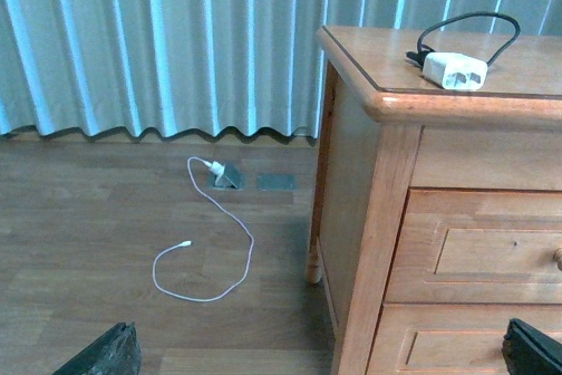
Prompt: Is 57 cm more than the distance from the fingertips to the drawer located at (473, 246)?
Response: yes

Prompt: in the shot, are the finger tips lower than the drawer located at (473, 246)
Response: yes

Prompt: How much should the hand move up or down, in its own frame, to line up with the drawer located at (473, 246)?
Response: down 16.6 cm

